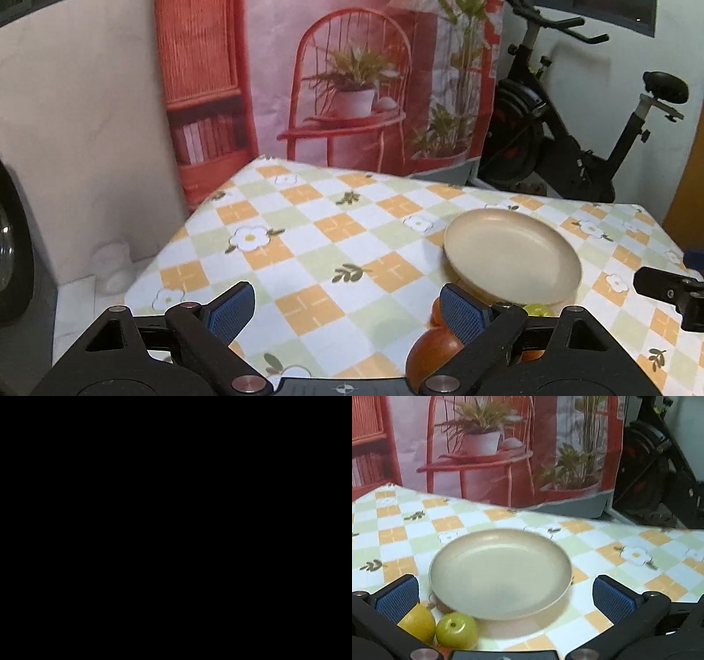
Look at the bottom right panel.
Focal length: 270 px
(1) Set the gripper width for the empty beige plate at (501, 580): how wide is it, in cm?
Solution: 19.5 centimeters
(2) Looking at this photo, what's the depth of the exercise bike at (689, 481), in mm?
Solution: 897 millimeters
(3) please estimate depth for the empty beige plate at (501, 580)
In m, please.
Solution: 0.377 meters
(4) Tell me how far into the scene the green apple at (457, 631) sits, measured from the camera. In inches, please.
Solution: 10.1 inches
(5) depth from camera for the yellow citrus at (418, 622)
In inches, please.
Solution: 10.0 inches
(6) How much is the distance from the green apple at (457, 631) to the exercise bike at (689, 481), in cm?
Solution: 103.8 centimeters
